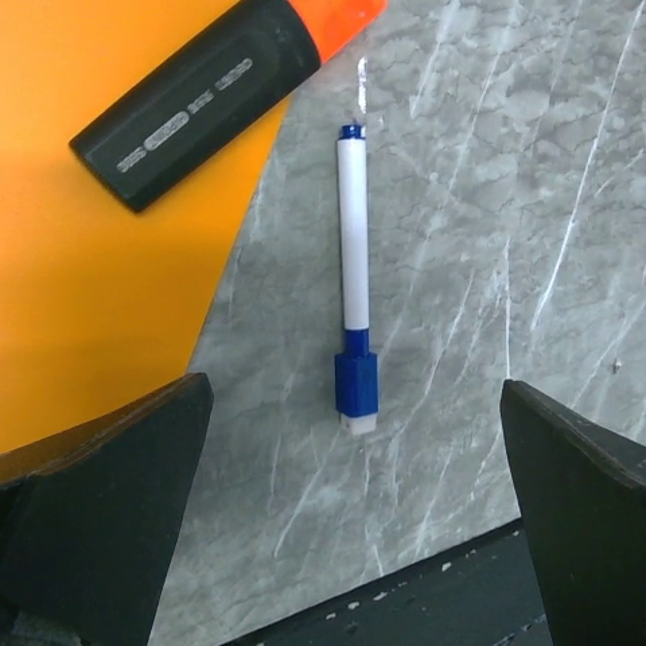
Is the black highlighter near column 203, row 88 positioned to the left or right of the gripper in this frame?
Left!
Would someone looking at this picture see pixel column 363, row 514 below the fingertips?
Yes.
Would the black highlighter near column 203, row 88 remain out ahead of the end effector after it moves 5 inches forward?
no
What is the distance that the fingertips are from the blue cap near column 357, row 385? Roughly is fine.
Close to 5 centimetres.
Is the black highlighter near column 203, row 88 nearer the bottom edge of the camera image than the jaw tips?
No.
